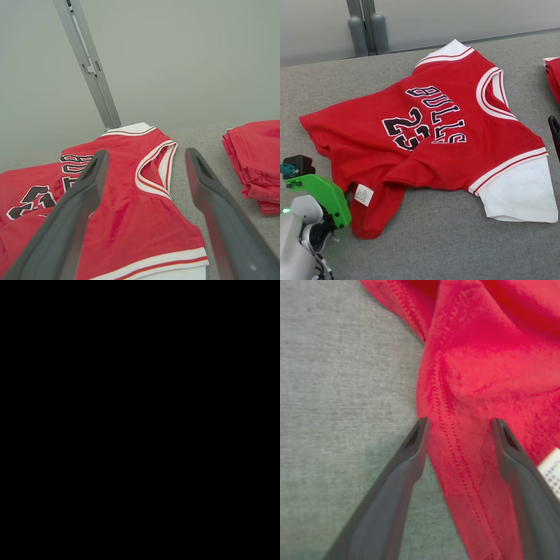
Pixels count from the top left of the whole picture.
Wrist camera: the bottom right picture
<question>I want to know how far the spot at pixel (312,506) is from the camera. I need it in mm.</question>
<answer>93 millimetres</answer>
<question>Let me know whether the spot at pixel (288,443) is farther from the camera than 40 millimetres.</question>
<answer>yes</answer>
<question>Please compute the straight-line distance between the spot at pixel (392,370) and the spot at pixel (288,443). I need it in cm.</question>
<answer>5.8 centimetres</answer>
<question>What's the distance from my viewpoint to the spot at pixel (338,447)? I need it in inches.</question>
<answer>3.8 inches</answer>
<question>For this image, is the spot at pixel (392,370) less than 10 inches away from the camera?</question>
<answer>yes</answer>
